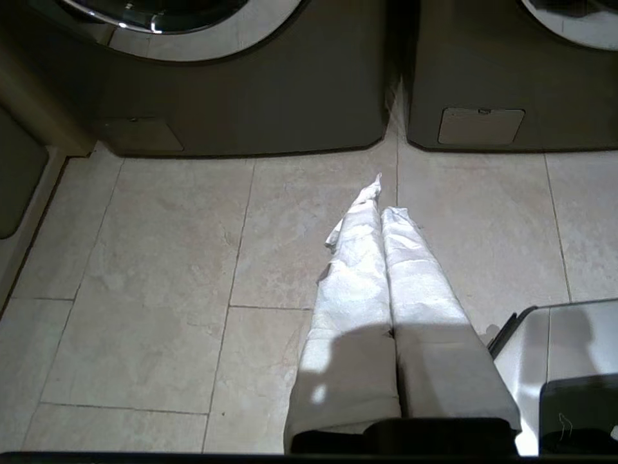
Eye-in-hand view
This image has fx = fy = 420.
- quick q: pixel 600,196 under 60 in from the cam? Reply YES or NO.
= YES.
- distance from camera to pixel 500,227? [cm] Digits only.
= 88.4
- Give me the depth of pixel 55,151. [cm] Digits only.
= 108.2
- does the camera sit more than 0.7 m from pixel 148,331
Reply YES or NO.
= YES.
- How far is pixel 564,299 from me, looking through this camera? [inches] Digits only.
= 31.2
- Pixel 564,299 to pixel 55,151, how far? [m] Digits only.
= 1.206
